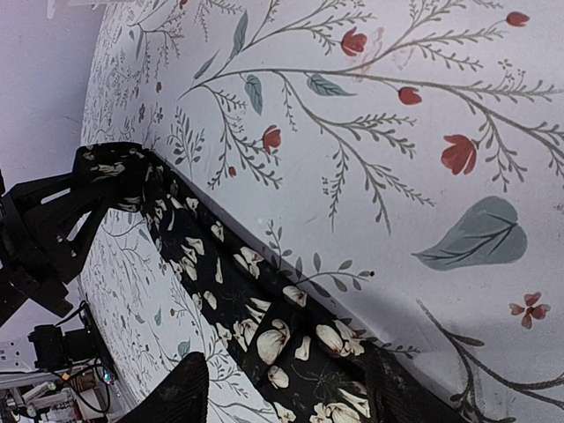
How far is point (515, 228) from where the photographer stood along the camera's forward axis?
65mm

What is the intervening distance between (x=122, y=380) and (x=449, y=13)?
0.564m

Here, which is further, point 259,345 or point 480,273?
point 259,345

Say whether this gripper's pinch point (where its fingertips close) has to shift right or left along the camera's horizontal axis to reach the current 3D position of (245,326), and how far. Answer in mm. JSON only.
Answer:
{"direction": "left", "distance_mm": 19}

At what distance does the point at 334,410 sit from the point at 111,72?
0.440m

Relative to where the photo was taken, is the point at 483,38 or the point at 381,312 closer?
the point at 483,38

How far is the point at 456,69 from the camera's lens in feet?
0.240

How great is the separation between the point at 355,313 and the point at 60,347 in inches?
22.56

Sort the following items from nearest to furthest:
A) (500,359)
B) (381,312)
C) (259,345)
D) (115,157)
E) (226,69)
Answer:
(500,359) → (381,312) → (259,345) → (226,69) → (115,157)

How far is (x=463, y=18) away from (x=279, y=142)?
8.6 centimetres

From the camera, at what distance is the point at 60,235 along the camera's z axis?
16.6cm

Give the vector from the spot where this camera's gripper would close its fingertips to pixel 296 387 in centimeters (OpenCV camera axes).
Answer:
(0.4, 2.3, 1.9)

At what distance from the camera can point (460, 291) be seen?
0.250 feet

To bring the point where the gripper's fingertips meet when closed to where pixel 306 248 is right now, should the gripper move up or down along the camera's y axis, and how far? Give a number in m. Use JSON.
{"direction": "up", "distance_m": 0.037}

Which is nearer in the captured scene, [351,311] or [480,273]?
[480,273]

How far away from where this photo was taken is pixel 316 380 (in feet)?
0.345

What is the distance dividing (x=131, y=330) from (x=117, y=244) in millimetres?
102

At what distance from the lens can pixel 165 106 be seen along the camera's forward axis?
8.00 inches

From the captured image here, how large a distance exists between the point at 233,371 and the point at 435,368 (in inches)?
4.69

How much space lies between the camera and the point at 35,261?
5.70 inches

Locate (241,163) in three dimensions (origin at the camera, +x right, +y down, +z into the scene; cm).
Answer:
(-2.0, -2.2, 14.2)

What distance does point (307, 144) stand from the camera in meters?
0.114

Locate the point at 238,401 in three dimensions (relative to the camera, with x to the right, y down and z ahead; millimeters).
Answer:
(-28, 117, 157)

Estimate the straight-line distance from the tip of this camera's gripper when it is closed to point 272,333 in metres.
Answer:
0.023

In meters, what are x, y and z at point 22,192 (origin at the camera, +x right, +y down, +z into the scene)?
(-0.189, -0.012, 0.161)

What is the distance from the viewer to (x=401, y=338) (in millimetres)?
89

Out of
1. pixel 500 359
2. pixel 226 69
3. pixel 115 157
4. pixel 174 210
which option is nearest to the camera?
pixel 500 359
